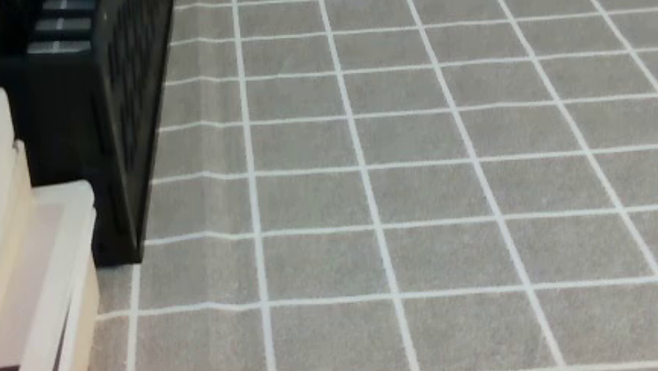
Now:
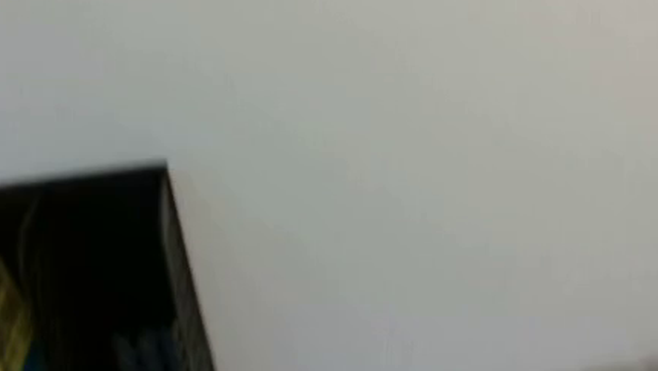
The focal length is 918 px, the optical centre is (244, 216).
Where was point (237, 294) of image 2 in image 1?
out of view
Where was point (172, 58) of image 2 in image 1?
out of view
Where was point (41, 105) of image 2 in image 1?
out of view
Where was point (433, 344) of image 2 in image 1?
out of view
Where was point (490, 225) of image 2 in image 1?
out of view
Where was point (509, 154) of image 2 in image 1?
out of view
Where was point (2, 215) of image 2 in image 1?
out of view
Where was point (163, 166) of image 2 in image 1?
out of view
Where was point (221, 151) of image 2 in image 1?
out of view
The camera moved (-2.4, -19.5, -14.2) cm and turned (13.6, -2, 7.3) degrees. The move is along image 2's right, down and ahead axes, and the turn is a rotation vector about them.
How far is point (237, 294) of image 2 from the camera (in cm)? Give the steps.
Same point in image 1: out of view, so can't triangulate
Depth by eye ≈ 67.3 cm
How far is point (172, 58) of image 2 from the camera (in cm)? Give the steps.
Same point in image 1: out of view, so can't triangulate
Depth by eye ≈ 58.5 cm
